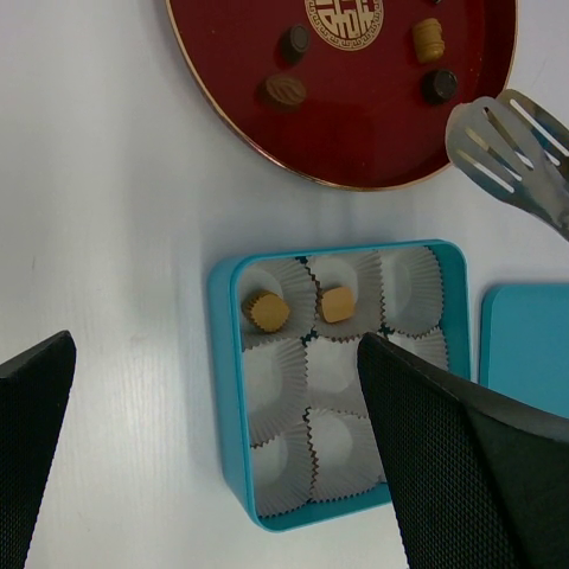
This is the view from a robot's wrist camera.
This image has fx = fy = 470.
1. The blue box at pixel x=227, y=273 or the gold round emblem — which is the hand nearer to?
The blue box
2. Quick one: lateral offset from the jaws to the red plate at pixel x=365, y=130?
Right by 117 mm
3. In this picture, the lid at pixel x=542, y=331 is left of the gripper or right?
Right
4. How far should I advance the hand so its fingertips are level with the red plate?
Roughly 250 mm
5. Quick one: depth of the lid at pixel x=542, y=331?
Roughly 435 mm
